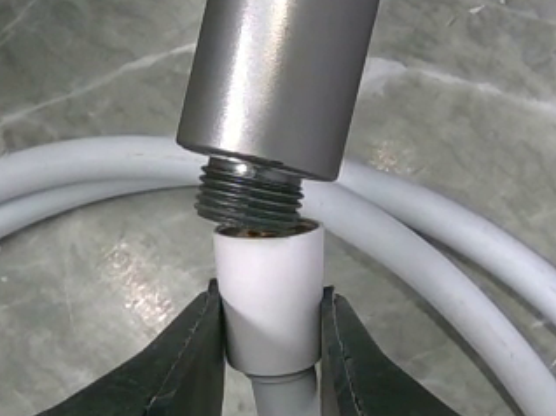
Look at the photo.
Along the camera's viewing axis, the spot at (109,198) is 246 millimetres out.
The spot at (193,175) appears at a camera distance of 220 millimetres.
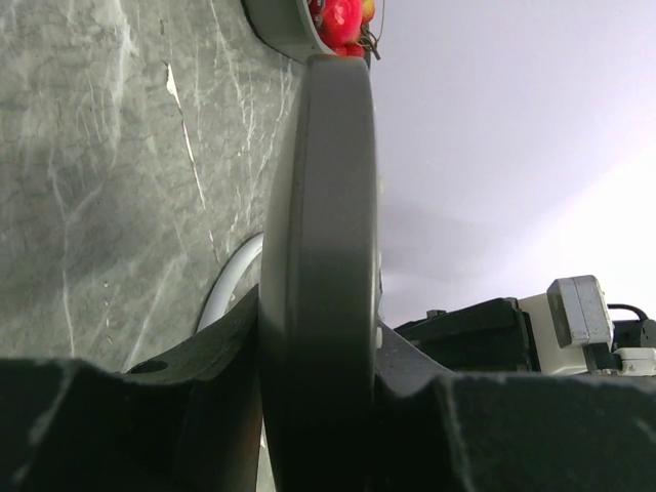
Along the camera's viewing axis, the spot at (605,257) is 840 millimetres out.
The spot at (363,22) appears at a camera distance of 553 millimetres.
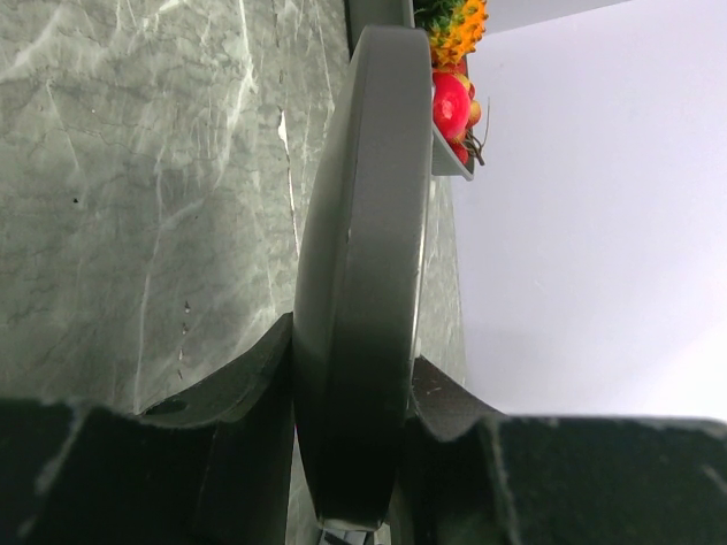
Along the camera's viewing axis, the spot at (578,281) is 814 millimetres out.
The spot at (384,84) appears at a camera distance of 86 millimetres.
